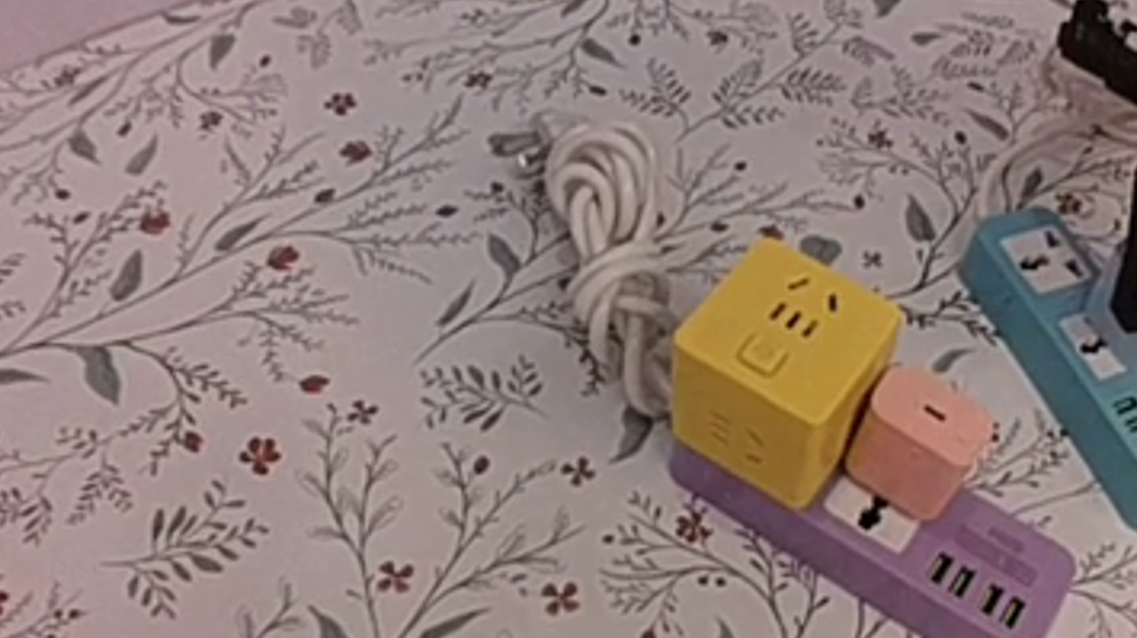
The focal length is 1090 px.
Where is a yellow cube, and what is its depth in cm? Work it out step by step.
Location: (786, 351)
Opposite edges: (721, 466), (827, 268)
Size in the image = √((827 − 721)² + (466 − 268)²) = 225 px
Actual size ≈ 8.0 cm
Distance from the camera = focal length × actual size ÷ size in the image = 1090 × 8.0 ÷ 225 = 38.8 cm
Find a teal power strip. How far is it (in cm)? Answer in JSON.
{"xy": [1112, 386], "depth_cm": 44.5}
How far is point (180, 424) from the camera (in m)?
0.416
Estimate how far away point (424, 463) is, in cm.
42.0
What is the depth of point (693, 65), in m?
0.585
